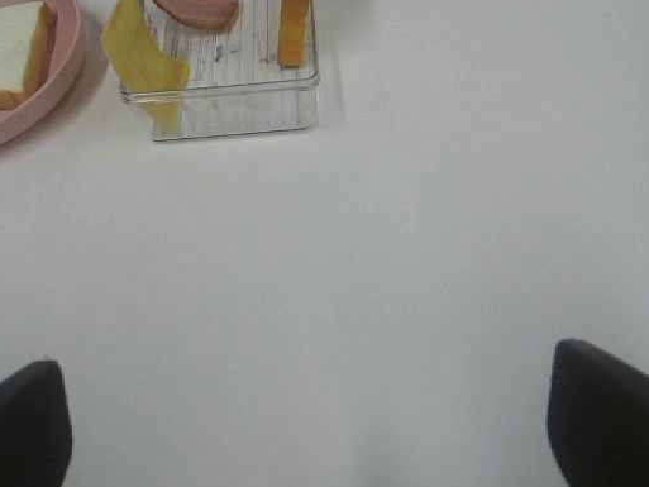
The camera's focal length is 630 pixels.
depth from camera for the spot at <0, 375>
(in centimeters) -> About 34.8 cm.
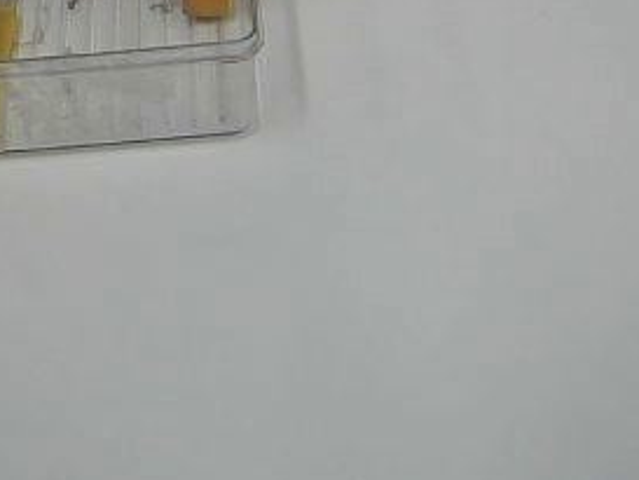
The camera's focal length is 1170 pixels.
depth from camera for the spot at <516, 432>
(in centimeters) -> About 36.5 cm.
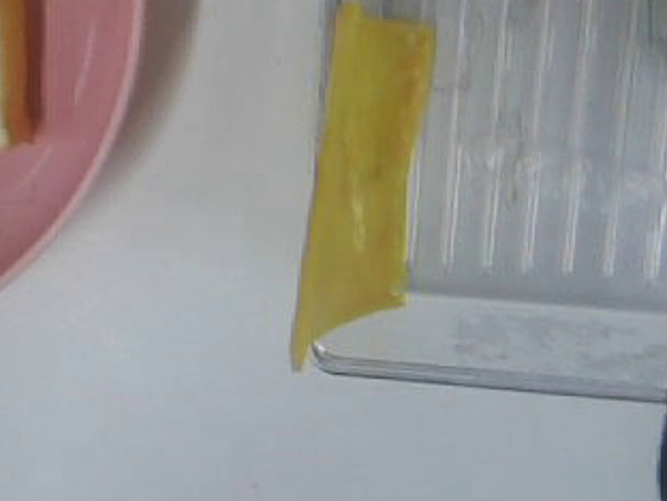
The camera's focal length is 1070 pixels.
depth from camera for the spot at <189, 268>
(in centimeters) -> About 32.6 cm.
